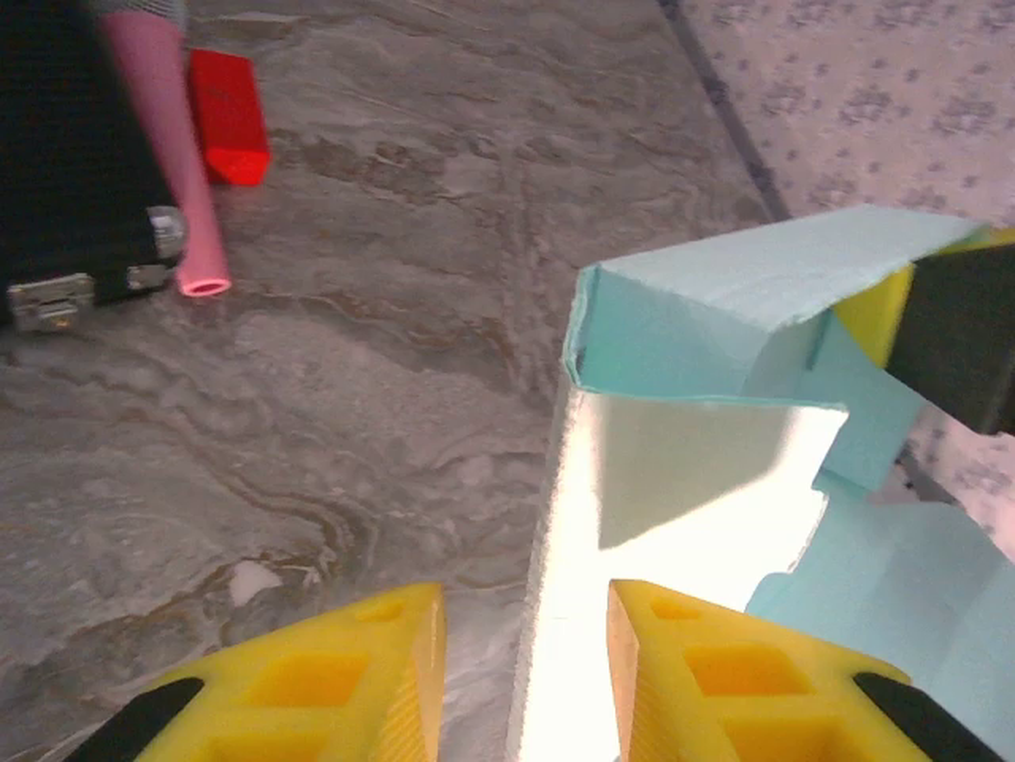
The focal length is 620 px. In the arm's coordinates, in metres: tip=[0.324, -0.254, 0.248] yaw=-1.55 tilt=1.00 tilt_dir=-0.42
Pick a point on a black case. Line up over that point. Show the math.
Black case: at (92, 229)
Where the gripper would land: (237, 642)
Offset right in the image ≈ -0.088 m
Offset up in the image ≈ 0.140 m
Image right, in the arm's axes = (cos(yaw), sin(yaw)) = (cos(-1.55), sin(-1.55)) = (0.021, -1.000)
Image up, in the arm's axes = (-sin(yaw), cos(yaw)) = (1.000, 0.021)
Move = offset right × image right + offset up × image up = -0.088 × (0.021, -1.000) + 0.140 × (1.000, 0.021) = (0.138, 0.091) m
Target = tip + move = (0.324, -0.254) + (0.138, 0.091) = (0.462, -0.163) m
Length of the move = √(0.138² + 0.091²) = 0.165 m
Lined up to begin with (within 0.02 m)? 0.165 ≥ 0.02, so no
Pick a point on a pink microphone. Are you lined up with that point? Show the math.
Pink microphone: at (143, 30)
Where the gripper would land: (237, 642)
Offset right in the image ≈ -0.097 m
Offset up in the image ≈ 0.264 m
Image right, in the arm's axes = (cos(yaw), sin(yaw)) = (cos(-1.55), sin(-1.55)) = (0.021, -1.000)
Image up, in the arm's axes = (-sin(yaw), cos(yaw)) = (1.000, 0.021)
Move = offset right × image right + offset up × image up = -0.097 × (0.021, -1.000) + 0.264 × (1.000, 0.021) = (0.262, 0.103) m
Target = tip + move = (0.324, -0.254) + (0.262, 0.103) = (0.586, -0.151) m
Length of the move = √(0.262² + 0.103²) = 0.282 m
Lined up (within 0.02 m)? 0.282 ≥ 0.02, so no
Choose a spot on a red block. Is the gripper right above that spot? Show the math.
Red block: at (219, 80)
Where the gripper would land: (237, 642)
Offset right in the image ≈ -0.062 m
Offset up in the image ≈ 0.263 m
Image right, in the arm's axes = (cos(yaw), sin(yaw)) = (cos(-1.55), sin(-1.55)) = (0.021, -1.000)
Image up, in the arm's axes = (-sin(yaw), cos(yaw)) = (1.000, 0.021)
Move = offset right × image right + offset up × image up = -0.062 × (0.021, -1.000) + 0.263 × (1.000, 0.021) = (0.262, 0.068) m
Target = tip + move = (0.324, -0.254) + (0.262, 0.068) = (0.586, -0.186) m
Length of the move = √(0.262² + 0.068²) = 0.271 m
Lined up (within 0.02 m)? 0.271 ≥ 0.02, so no
